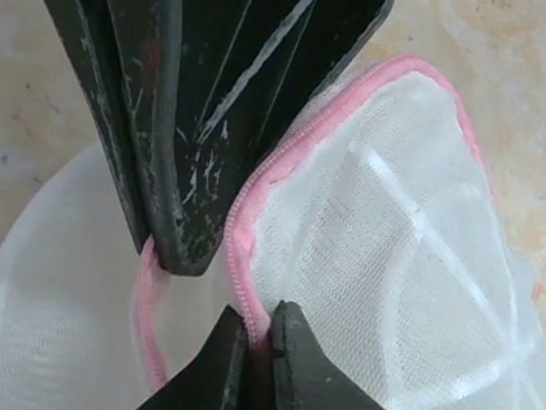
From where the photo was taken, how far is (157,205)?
0.446 feet

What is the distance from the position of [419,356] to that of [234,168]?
59 millimetres

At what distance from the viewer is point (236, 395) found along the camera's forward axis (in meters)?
0.091

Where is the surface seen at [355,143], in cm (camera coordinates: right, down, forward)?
(1.9, -1.4, 15.6)

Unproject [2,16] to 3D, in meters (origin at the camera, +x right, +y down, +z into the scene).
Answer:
(-0.092, -0.064, 0.228)

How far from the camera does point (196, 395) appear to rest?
0.297 feet

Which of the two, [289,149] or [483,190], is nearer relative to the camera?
[289,149]

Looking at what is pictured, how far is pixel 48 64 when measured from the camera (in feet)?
0.749

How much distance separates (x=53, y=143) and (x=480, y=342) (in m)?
0.146

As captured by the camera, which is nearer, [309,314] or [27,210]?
[309,314]

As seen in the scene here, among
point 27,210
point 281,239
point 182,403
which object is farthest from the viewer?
point 27,210

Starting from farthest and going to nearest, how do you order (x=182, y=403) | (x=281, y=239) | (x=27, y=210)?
(x=27, y=210)
(x=281, y=239)
(x=182, y=403)

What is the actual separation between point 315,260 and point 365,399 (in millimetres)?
58

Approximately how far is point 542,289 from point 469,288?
0.122 m

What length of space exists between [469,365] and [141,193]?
8.5cm

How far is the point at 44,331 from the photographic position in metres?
0.176

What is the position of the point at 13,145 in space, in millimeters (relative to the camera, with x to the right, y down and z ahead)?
(-84, -19, 215)

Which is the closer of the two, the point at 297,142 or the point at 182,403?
the point at 182,403

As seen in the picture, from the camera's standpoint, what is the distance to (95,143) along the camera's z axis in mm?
214

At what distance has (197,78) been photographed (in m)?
0.126

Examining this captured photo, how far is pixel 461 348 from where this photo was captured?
0.511ft

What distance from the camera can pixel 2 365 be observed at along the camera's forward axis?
0.172 metres

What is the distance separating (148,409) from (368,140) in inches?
3.62
